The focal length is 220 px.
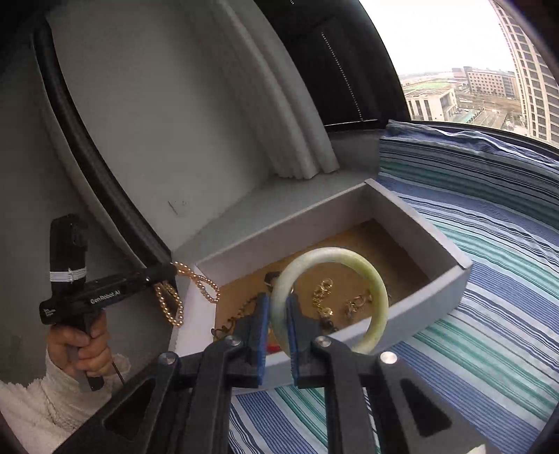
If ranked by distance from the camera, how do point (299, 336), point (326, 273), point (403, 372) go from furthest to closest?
point (326, 273)
point (299, 336)
point (403, 372)

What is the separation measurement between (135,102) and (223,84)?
16.62 inches

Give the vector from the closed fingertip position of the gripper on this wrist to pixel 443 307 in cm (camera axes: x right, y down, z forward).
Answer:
(24.0, 6.1, 10.0)

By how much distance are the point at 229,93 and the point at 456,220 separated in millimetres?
1027

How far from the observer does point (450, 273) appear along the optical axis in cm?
20.2

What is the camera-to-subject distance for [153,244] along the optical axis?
33.02 inches

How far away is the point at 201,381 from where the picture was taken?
0.052 metres

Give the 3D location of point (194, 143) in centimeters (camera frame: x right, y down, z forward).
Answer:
(-37.3, -44.0, 85.8)

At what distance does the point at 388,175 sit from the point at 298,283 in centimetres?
44.5

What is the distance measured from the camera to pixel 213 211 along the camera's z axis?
1.012 m

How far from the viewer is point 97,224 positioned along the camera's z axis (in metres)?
0.614

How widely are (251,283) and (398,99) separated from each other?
0.752 metres

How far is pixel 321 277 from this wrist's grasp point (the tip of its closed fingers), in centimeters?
32.2

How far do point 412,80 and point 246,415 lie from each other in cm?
96.9

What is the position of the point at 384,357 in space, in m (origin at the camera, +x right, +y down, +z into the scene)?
(0.038, 0.042, 0.061)

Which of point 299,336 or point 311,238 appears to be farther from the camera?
point 311,238

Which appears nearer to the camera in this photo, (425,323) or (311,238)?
(425,323)

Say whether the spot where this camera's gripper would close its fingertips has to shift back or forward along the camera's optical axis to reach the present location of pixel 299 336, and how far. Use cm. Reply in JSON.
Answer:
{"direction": "back", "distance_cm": 4.8}

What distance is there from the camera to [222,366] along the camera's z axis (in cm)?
6.1

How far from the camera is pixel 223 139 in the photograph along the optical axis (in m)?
0.912

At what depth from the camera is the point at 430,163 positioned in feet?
1.497

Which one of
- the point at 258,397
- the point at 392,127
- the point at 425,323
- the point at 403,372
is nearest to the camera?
the point at 403,372

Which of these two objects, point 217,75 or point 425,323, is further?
point 217,75

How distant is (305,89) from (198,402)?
85.6cm

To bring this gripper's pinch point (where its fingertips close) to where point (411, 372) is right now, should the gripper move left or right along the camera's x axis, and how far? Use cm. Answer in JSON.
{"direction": "right", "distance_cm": 4.3}

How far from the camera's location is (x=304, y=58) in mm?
675

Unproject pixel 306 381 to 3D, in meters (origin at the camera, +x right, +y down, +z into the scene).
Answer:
(0.010, 0.049, 0.062)
